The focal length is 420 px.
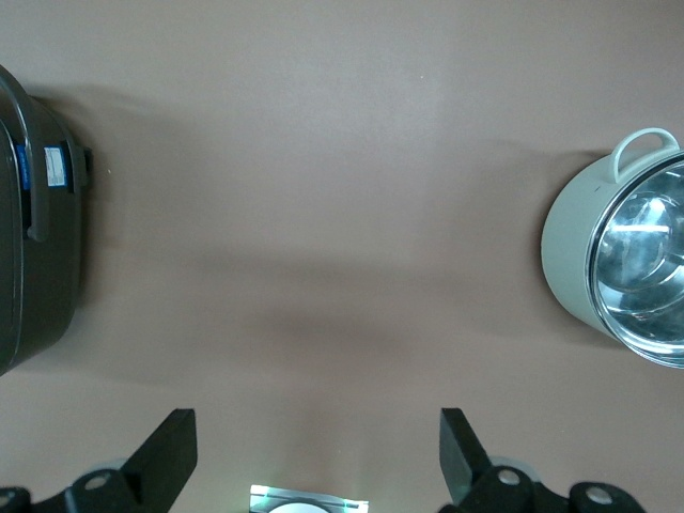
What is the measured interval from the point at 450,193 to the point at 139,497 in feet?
1.713

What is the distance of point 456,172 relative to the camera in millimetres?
561

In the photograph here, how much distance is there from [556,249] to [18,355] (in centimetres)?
66.1

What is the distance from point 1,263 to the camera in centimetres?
42.7

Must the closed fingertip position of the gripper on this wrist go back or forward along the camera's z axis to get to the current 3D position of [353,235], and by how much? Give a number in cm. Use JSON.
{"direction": "forward", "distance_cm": 41.6}

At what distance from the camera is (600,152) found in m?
0.553

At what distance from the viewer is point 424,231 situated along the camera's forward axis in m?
0.579

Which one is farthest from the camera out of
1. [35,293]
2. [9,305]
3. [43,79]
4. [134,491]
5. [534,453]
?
[534,453]

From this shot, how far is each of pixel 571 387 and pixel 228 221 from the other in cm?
56.8

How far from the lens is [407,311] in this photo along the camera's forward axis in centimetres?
60.4

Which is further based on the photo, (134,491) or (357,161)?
(357,161)

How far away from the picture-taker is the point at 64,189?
493mm

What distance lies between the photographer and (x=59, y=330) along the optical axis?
1.766 feet

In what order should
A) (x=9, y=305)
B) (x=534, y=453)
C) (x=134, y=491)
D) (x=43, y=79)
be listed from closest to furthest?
(x=134, y=491) < (x=9, y=305) < (x=43, y=79) < (x=534, y=453)

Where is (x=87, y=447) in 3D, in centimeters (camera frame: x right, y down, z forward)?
(-41.5, 29.9, 66.0)

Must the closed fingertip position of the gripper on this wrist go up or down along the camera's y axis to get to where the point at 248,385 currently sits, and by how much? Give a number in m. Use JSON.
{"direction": "down", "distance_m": 0.128}

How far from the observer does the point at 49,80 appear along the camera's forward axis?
1.772 ft

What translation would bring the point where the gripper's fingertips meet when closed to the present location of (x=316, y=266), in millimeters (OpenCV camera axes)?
(-30, -54, 427)

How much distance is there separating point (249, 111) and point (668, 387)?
2.417 ft

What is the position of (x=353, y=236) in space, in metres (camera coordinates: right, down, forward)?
(0.011, -0.034, 0.581)

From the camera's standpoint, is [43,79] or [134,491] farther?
[43,79]

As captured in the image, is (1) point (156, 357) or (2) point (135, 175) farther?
(1) point (156, 357)

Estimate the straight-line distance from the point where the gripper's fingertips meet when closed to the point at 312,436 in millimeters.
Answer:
533

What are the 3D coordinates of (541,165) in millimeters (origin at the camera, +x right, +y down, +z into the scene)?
(265, -130, 558)

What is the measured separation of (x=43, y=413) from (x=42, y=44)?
0.538 metres

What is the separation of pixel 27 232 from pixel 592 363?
0.761 metres

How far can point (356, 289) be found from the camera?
598 mm
